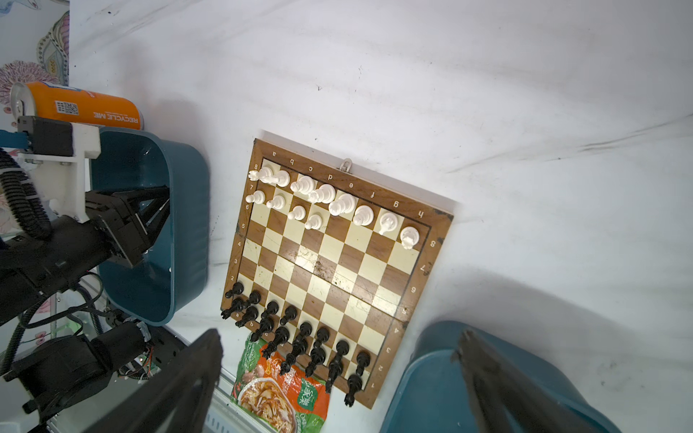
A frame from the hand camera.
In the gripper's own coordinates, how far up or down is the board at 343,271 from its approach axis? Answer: 102mm down.
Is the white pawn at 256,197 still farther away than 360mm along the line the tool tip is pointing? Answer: No.
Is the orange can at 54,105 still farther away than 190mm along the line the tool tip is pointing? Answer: Yes.
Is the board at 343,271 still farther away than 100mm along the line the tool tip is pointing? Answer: Yes.
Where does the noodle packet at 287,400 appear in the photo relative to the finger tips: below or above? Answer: Below.
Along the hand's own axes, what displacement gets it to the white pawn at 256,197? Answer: 98mm left, 39mm down and 209mm forward.
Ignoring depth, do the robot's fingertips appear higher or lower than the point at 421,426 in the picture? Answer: Higher.
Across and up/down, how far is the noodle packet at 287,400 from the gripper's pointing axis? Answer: 69mm left and 295mm down.
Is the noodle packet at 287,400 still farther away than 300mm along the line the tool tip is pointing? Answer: No.
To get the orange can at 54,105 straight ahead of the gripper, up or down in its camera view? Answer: Up.
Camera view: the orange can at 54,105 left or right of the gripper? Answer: Left.
